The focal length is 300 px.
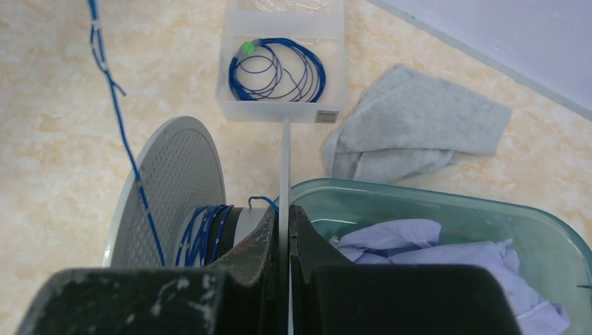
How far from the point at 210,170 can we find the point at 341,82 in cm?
30.5

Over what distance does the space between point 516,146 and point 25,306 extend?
69.4 cm

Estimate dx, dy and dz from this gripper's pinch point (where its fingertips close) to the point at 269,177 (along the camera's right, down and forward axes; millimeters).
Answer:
(-33, -9, 270)

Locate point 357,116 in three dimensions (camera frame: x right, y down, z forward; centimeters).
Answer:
(8.5, -7.4, 41.9)

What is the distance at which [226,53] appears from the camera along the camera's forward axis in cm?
44.3

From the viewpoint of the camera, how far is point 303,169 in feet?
1.389

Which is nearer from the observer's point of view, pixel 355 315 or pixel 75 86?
pixel 355 315

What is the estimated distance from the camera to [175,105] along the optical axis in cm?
44.7

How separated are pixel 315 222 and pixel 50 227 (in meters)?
0.351

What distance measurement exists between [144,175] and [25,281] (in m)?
0.388

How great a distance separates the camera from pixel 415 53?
48.2 cm

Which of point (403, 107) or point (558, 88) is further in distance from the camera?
point (558, 88)

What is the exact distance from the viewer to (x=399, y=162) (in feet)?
1.268

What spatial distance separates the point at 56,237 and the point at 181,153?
1.134 ft

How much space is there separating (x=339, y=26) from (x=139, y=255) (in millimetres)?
438

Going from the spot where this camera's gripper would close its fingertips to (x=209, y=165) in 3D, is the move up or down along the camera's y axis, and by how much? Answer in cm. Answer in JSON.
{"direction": "up", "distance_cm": 2.3}

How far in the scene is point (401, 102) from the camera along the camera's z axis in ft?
1.327

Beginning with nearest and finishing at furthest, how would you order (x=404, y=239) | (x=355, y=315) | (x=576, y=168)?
(x=355, y=315), (x=404, y=239), (x=576, y=168)

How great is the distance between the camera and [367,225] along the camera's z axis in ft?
1.297

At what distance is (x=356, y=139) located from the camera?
0.411m

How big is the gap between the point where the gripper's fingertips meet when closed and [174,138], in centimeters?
7.4

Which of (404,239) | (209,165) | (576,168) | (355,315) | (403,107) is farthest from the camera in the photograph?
(576,168)

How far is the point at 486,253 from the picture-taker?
1.093 feet

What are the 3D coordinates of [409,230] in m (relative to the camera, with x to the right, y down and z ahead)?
(0.134, 0.072, 0.355)

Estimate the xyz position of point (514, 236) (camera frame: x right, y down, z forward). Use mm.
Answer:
(270, 82, 368)

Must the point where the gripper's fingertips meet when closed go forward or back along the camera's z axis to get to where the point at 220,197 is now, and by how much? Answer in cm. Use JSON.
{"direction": "forward", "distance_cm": 8.8}

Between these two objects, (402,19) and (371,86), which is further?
(402,19)
